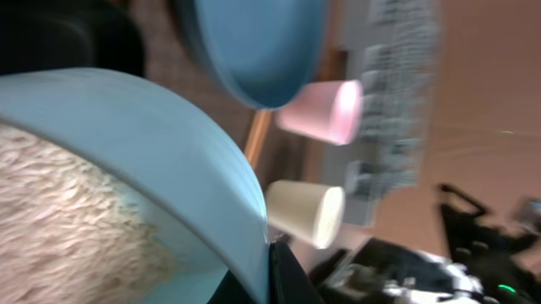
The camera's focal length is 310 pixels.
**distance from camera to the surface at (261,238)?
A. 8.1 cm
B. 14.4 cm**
A

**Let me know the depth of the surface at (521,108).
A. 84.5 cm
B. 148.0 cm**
A

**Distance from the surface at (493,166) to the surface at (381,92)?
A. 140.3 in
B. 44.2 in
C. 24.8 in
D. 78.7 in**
C

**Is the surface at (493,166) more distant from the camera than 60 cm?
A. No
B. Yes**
B

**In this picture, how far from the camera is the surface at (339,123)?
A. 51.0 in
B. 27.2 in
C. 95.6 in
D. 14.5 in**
D

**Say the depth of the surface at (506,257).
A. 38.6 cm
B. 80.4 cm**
A

